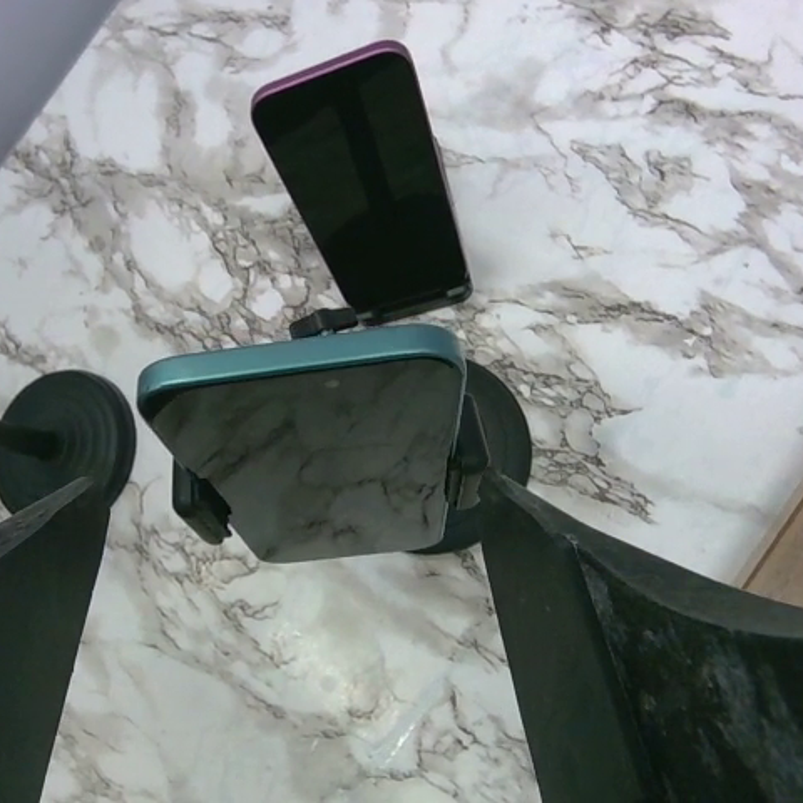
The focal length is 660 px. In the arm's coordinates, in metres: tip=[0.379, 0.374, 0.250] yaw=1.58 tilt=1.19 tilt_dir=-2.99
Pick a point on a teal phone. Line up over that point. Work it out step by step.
Teal phone: pixel (322, 435)
Going straight down, the gripper lands at: (377, 528)
Gap right in the image: about 0.004 m
Gap up in the image: about 0.016 m
Image right, in the arm's axes = (cos(yaw), sin(yaw)) = (cos(1.58), sin(1.58)) = (-0.009, 1.000)
Image up, in the arm's axes = (-sin(yaw), cos(yaw)) = (-1.000, -0.009)
Move = gap right * image right + gap up * image up = 0.004 * (-0.009, 1.000) + 0.016 * (-1.000, -0.009) = (-0.016, 0.004) m
New position = tip + move = (0.379, 0.374) + (-0.016, 0.004) = (0.363, 0.378) m
Distance to move = sqrt((-0.016)^2 + 0.004^2) = 0.016 m
Already lined up (within 0.02 m)? 0.016 < 0.02, so yes
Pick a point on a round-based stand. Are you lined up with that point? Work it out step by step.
Round-based stand: pixel (504, 422)
Going straight down, the gripper lands at: (377, 528)
Gap right in the image: about 0.038 m
Gap up in the image: about 0.068 m
Image right, in the arm's axes = (cos(yaw), sin(yaw)) = (cos(1.58), sin(1.58)) = (-0.009, 1.000)
Image up, in the arm's axes = (-sin(yaw), cos(yaw)) = (-1.000, -0.009)
Move = gap right * image right + gap up * image up = 0.038 * (-0.009, 1.000) + 0.068 * (-1.000, -0.009) = (-0.068, 0.037) m
New position = tip + move = (0.379, 0.374) + (-0.068, 0.037) = (0.311, 0.411) m
Distance to move = sqrt((-0.068)^2 + 0.037^2) = 0.077 m
Lined up (within 0.02 m)? 0.077 >= 0.02, so no
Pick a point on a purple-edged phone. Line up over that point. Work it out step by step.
Purple-edged phone: pixel (343, 129)
Going straight down, the gripper lands at: (377, 528)
Gap right in the image: about -0.011 m
Gap up in the image: about 0.173 m
Image right, in the arm's axes = (cos(yaw), sin(yaw)) = (cos(1.58), sin(1.58)) = (-0.009, 1.000)
Image up, in the arm's axes = (-sin(yaw), cos(yaw)) = (-1.000, -0.009)
Move = gap right * image right + gap up * image up = -0.011 * (-0.009, 1.000) + 0.173 * (-1.000, -0.009) = (-0.173, -0.013) m
New position = tip + move = (0.379, 0.374) + (-0.173, -0.013) = (0.206, 0.361) m
Distance to move = sqrt((-0.173)^2 + (-0.013)^2) = 0.173 m
Already lined up (within 0.02 m)? 0.173 >= 0.02, so no
